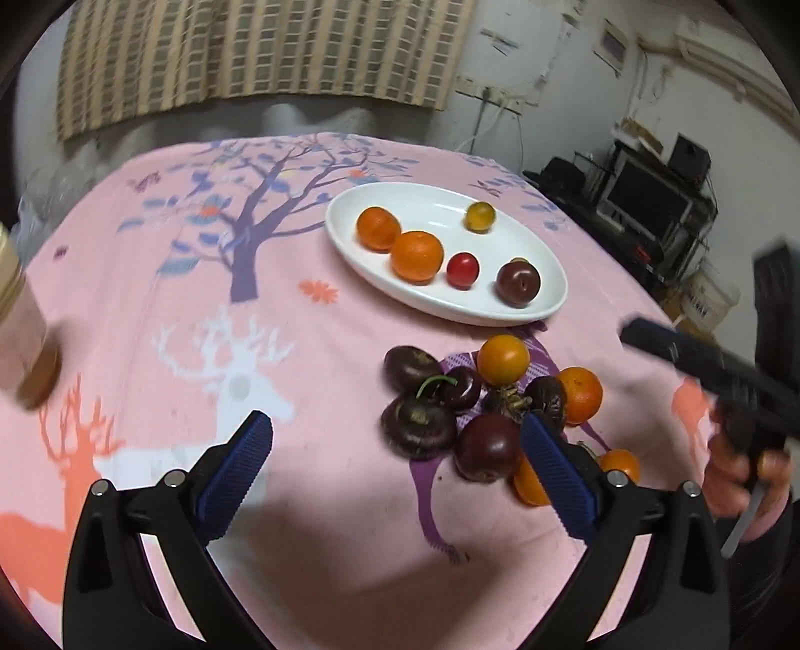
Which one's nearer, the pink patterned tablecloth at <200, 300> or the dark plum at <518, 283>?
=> The pink patterned tablecloth is closer to the camera.
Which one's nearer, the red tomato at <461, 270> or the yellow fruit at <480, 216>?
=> The red tomato is closer to the camera.
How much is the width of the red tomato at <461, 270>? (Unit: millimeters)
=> Looks like 28 mm.
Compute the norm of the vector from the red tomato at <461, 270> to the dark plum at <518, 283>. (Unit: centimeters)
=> My estimate is 5.1 cm.
